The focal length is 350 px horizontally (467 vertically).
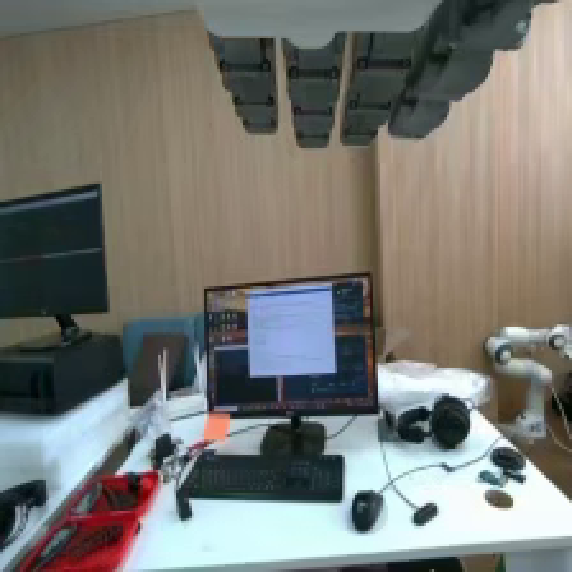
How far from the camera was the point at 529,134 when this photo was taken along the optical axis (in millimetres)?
2404

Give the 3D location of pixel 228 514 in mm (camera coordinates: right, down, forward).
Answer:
(-150, 425, 855)

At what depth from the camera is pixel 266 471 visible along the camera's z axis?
96.8 centimetres

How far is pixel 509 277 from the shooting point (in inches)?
97.68

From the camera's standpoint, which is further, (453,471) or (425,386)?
(425,386)

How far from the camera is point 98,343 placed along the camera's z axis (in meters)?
1.217

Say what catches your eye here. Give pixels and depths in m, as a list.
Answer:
- wood-panelled wall [141,167]: 2.591 m
- black keyboard [264,476]: 0.948 m
- white table [256,519]: 0.830 m
- red tray [88,524]: 0.835 m
- monitor [292,348]: 1.086 m

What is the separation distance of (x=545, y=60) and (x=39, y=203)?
300.1cm

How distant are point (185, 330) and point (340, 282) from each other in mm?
1732

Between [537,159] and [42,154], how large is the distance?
11.762 ft

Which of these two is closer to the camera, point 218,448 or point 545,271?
point 218,448

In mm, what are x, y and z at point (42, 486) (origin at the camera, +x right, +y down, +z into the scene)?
(-667, 410, 935)

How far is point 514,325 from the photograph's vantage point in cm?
250.6

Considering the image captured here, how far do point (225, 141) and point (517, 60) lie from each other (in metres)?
2.065

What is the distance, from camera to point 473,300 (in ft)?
8.121

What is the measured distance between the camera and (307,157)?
8.428 ft

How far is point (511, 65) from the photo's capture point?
237.3 cm

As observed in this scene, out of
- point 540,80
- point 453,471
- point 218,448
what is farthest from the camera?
point 540,80
